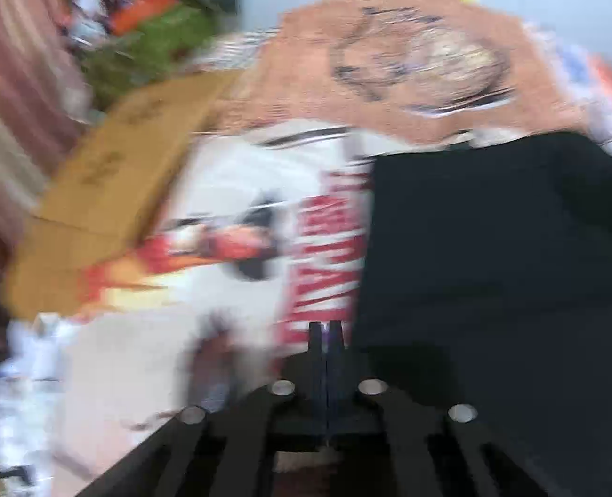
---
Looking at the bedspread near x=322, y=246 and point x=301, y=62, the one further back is point x=301, y=62.
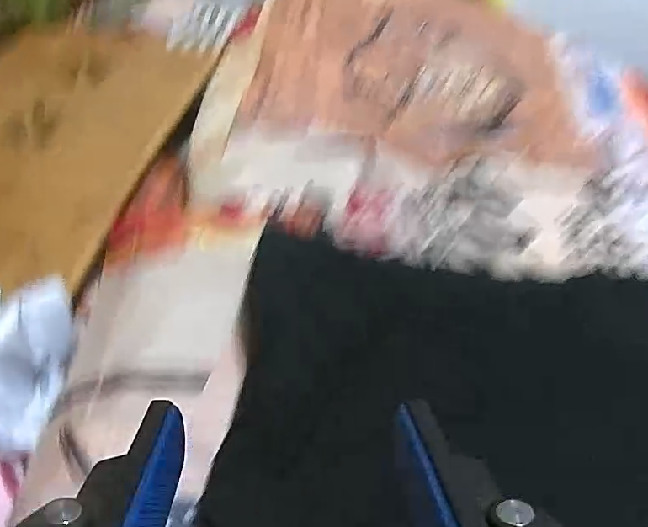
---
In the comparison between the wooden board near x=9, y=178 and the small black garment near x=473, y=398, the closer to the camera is the small black garment.
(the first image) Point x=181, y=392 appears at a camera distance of 113 millimetres.
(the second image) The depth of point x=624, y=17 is 1244 millimetres.
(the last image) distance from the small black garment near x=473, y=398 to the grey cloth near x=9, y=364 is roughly 303 millimetres
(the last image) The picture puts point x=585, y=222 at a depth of 424 millimetres.
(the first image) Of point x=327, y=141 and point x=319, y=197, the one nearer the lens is point x=319, y=197.
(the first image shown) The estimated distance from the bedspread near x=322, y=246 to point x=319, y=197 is 47 millimetres.
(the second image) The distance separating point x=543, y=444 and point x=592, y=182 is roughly 347 millimetres.
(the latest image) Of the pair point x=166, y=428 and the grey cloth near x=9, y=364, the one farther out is the grey cloth near x=9, y=364.
